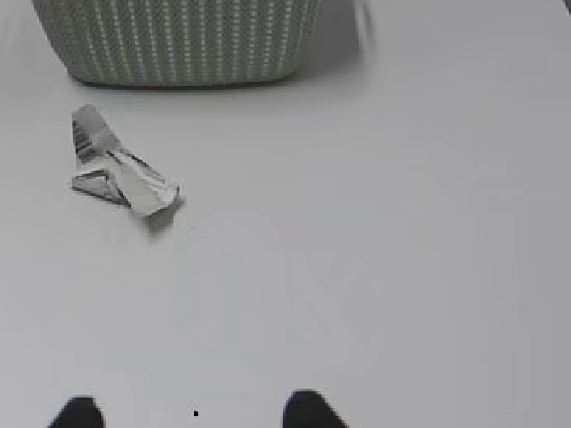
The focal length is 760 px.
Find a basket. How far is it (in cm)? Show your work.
Pixel: (131, 17)
Opposite edges: (41, 19), (316, 19)
Apparent size = 316 - 41 = 275 px
Real size ~ 16.8 cm
Depth = focal length * real size / apparent size = 760 * 16.8 / 275 = 46.4 cm
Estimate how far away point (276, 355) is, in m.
0.375
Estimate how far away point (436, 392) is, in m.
0.358
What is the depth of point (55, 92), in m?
0.511
